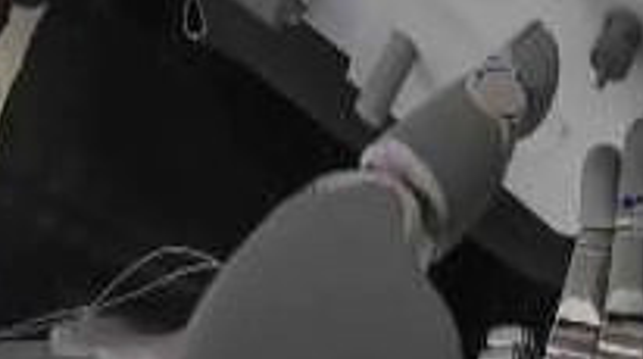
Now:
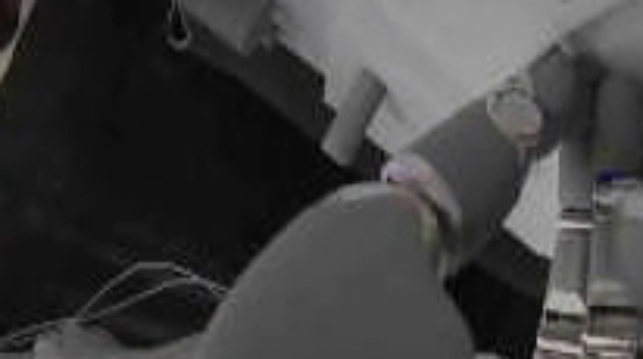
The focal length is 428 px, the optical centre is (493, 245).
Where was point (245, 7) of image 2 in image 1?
out of view
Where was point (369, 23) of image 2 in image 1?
out of view
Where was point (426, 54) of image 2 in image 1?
[462, 11]
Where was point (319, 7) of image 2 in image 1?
out of view
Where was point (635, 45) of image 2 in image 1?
out of view
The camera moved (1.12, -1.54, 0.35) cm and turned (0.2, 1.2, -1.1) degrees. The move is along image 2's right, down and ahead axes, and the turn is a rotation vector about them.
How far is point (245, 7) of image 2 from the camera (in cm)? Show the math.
Match in image 1: out of view, so can't triangulate
Depth by eye: about 18.7 cm
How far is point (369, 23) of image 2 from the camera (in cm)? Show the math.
Match in image 1: out of view, so can't triangulate
Depth by eye: about 15.4 cm
